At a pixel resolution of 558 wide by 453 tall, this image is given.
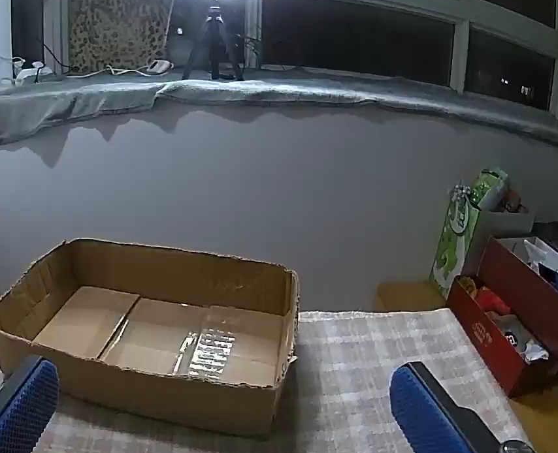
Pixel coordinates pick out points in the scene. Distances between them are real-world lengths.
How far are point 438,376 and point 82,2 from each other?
1.47 m

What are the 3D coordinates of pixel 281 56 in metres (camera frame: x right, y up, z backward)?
(0.026, 0.640, -1.428)

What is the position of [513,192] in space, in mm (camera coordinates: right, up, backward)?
(569, 86, -851)

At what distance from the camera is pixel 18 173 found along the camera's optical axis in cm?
70.6

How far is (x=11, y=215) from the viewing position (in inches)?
28.99

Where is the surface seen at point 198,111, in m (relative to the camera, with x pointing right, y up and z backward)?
(-0.146, 0.218, -0.730)

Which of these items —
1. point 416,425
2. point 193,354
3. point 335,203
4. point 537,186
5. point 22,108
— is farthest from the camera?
point 537,186

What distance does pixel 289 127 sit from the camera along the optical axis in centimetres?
77.2

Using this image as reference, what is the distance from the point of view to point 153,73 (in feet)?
3.38

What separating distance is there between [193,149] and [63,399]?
21.99 inches

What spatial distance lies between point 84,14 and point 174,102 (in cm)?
81.9

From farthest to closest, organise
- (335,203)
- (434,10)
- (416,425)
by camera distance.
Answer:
1. (434,10)
2. (335,203)
3. (416,425)

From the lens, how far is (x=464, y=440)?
72mm

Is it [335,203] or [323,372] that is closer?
[323,372]

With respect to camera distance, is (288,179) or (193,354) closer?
(193,354)

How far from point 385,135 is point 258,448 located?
2.249 ft

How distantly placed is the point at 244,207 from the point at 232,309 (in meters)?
0.43

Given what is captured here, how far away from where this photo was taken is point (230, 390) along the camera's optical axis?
250 mm

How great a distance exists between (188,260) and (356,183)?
0.52 m

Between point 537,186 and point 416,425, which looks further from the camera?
point 537,186

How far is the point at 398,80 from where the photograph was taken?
1.49m

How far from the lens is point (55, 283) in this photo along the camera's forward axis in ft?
1.25

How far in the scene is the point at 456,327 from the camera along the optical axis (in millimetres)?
421
